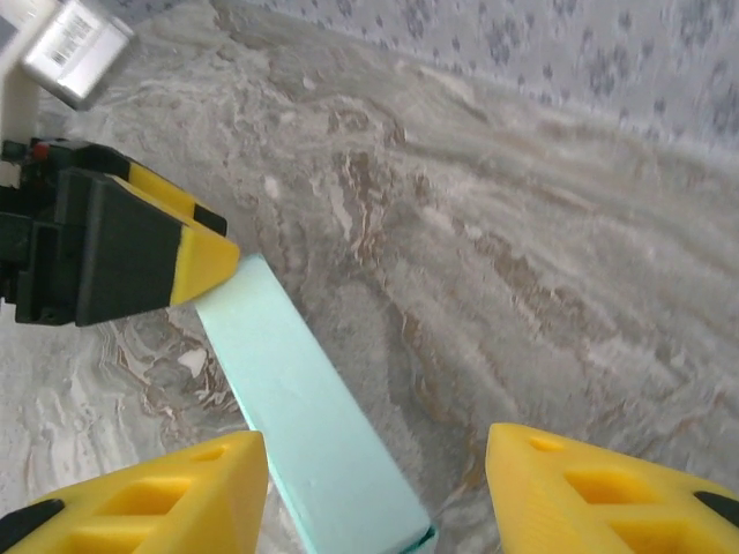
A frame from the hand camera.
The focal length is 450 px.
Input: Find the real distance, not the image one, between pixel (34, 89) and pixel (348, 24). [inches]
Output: 20.1
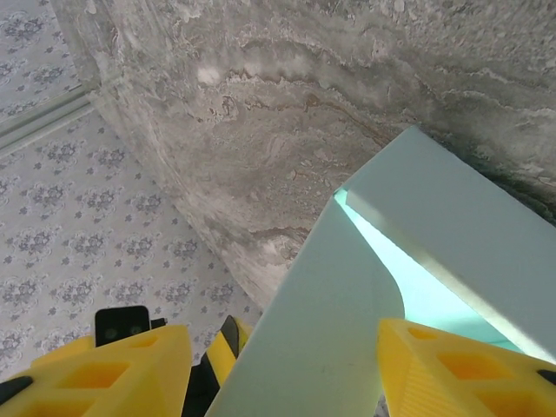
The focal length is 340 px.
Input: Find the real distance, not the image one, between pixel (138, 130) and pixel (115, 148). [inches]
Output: 8.9
